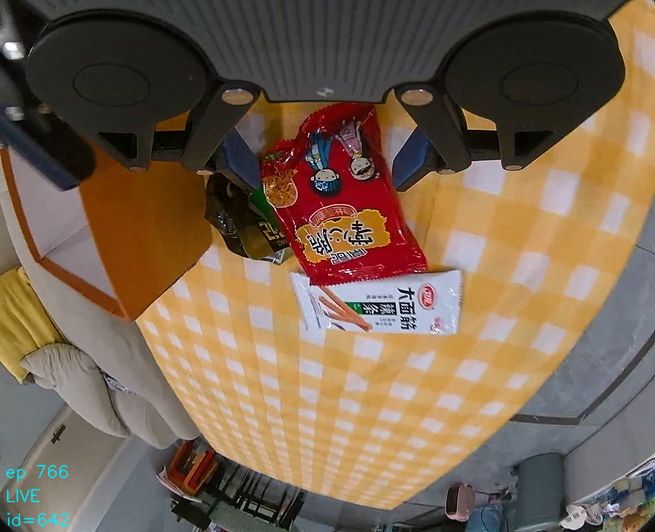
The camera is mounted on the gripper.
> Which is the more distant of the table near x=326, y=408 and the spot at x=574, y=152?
the table near x=326, y=408
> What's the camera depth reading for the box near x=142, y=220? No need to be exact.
about 18cm
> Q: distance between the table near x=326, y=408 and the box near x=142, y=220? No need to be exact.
about 33cm
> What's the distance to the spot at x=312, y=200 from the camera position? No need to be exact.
about 19cm
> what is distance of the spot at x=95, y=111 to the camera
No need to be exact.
about 5cm
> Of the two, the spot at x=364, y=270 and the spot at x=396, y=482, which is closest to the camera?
the spot at x=364, y=270
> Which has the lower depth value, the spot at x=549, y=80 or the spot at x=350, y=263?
the spot at x=549, y=80
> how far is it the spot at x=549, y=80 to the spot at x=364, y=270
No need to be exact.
about 17cm
